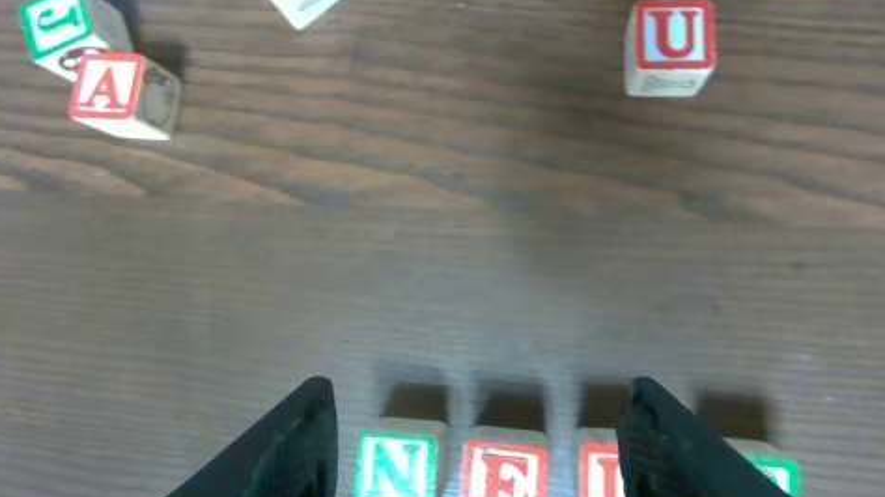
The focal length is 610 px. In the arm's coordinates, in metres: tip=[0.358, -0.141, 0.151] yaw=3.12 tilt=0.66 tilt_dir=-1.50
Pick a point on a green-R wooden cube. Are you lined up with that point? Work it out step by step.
Green-R wooden cube: pixel (404, 447)
Spot straight below the gripper: (498, 359)
Offset right in the picture: about -0.033 m
Offset up in the picture: about -0.031 m
Picture right, in the arm's axes = (cos(yaw), sin(yaw)) = (cos(3.12), sin(3.12)) = (-1.000, 0.022)
Picture up, in the arm's axes = (-sin(yaw), cos(yaw)) = (-0.022, -1.000)
Move = offset right * picture right + offset up * picture up = -0.033 * (-1.000, 0.022) + (-0.031) * (-0.022, -1.000) = (0.034, 0.030) m
New position = tip + move = (0.358, -0.141) + (0.034, 0.030) = (0.392, -0.111) m
Length of the move = sqrt(0.034^2 + 0.030^2) = 0.045 m
Lined up (within 0.02 m)? 0.045 >= 0.02, so no
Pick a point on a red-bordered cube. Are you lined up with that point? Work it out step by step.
Red-bordered cube: pixel (126, 94)
Spot straight below the gripper: (498, 359)
Offset right in the picture: about -0.157 m
Offset up in the picture: about 0.108 m
Picture right, in the arm's axes = (cos(yaw), sin(yaw)) = (cos(3.12), sin(3.12)) = (-1.000, 0.022)
Picture up, in the arm's axes = (-sin(yaw), cos(yaw)) = (-0.022, -1.000)
Move = offset right * picture right + offset up * picture up = -0.157 * (-1.000, 0.022) + 0.108 * (-0.022, -1.000) = (0.155, -0.111) m
New position = tip + move = (0.358, -0.141) + (0.155, -0.111) = (0.513, -0.252) m
Length of the move = sqrt(0.155^2 + (-0.111)^2) = 0.191 m
Lined up (within 0.02 m)? 0.191 >= 0.02, so no
